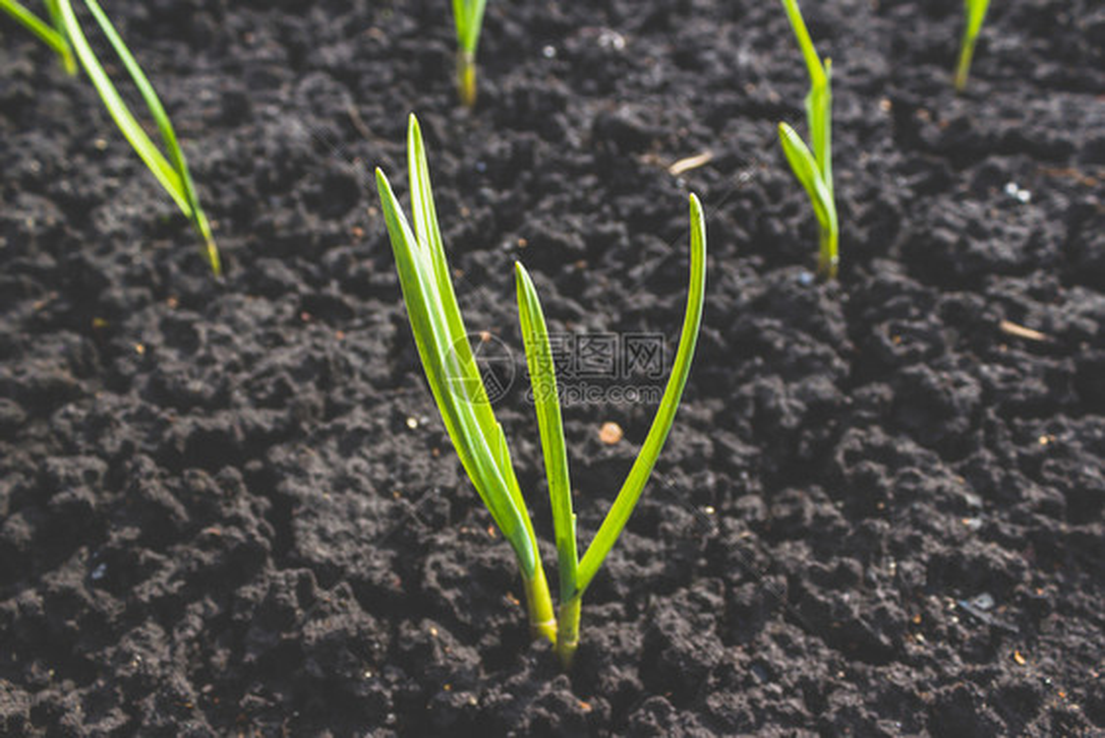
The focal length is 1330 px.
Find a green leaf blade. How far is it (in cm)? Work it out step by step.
Location: (455, 378)
Edges: (380, 174), (529, 575)
Size in the image = √((529 − 380)² + (575 − 174)²) = 428 px
True size ≈ 10.5 cm
Depth = focal length × true size ÷ size in the image = 1330 × 10.5 ÷ 428 = 32.6 cm
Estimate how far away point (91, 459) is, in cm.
43.6
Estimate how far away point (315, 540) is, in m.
0.414
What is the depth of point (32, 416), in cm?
45.7
